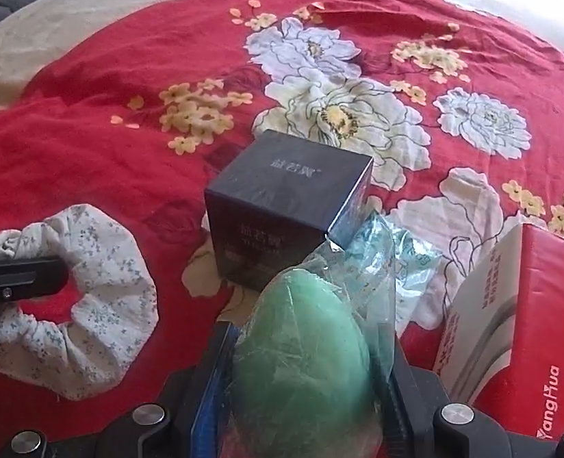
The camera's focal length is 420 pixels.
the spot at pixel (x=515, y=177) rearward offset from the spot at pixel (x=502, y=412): 19.7 cm
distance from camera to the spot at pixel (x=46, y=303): 23.2 cm
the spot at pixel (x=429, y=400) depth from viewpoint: 8.1 cm
